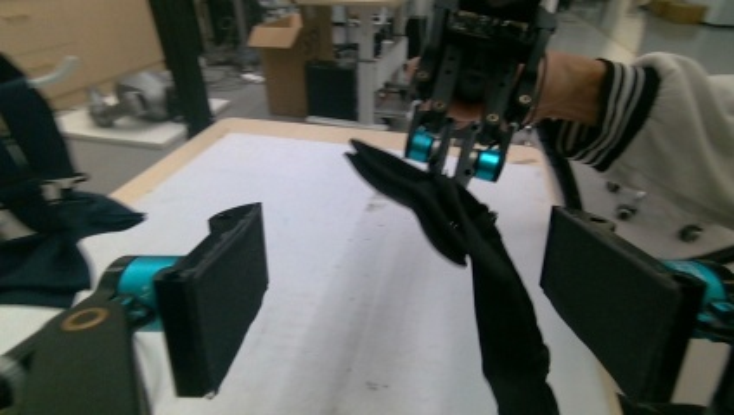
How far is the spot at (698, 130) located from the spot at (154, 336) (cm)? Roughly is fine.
About 45 cm.
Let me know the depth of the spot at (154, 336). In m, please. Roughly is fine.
Its depth is about 0.31 m.
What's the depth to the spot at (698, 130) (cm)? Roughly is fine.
Somewhere near 27 cm.
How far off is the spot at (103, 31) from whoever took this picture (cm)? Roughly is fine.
Depth: 260 cm.
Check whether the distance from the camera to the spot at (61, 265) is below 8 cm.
no
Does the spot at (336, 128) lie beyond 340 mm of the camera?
yes
